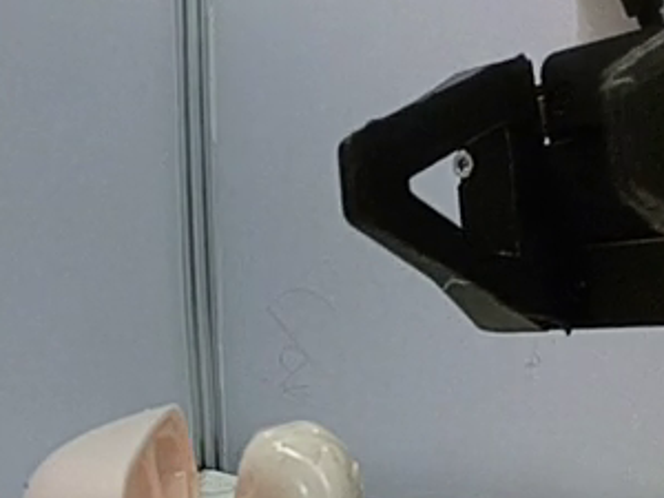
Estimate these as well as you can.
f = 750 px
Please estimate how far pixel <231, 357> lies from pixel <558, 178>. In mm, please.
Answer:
Approx. 872 mm.
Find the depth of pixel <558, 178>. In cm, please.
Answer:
Approx. 18 cm.
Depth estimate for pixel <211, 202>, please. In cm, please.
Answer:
Approx. 101 cm.
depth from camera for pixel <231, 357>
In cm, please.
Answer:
Approx. 101 cm.
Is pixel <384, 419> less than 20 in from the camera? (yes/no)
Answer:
No.
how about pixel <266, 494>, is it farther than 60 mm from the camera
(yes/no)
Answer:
Yes.
